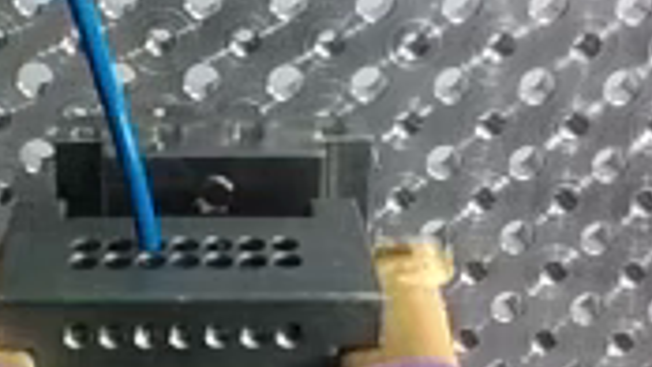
If I'm looking through this camera, how far away is the point at (440, 28) (centimetres)? Leave out the unit.
Answer: 26.6
If I'm looking through this camera, how far away is the point at (54, 95) (centimetres)? Leave out the unit.
Answer: 26.0
If I'm looking through this camera, how far away is the point at (140, 80) (centimetres)? Leave out the unit.
Answer: 26.2
If I'm looking through this camera, how far away is the point at (541, 207) (centimetres)? Leave out the unit.
Answer: 28.8
If I'm looking through this camera, how far away is the point at (511, 204) (centimetres)? Leave out the unit.
Answer: 28.6
If I'm looking through this camera, how far away is the point at (170, 99) (centimetres)? Leave out the unit.
Answer: 26.5
Let me know the depth of the point at (177, 84). [centimetres] Leave out the unit.
Answer: 26.3
